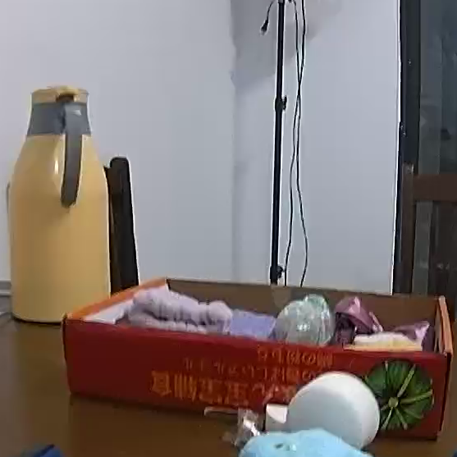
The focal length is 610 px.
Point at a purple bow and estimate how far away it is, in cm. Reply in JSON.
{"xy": [356, 318], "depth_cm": 60.8}
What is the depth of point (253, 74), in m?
2.120
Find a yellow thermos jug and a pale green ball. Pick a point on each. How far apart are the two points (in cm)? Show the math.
Yellow thermos jug: pixel (58, 216), depth ≈ 74.3 cm
Pale green ball: pixel (304, 320), depth ≈ 62.2 cm
Difference in the image plane ≈ 32.8 cm
Depth difference = 74.3 - 62.2 = 12.1 cm
Straight-line distance = √(difference in the image plane² + depth difference²) = √(32.8² + 12.1²) = 35.0 cm
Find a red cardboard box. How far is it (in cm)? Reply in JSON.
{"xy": [175, 363], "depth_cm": 49.2}
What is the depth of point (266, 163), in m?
2.183
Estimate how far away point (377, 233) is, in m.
2.133
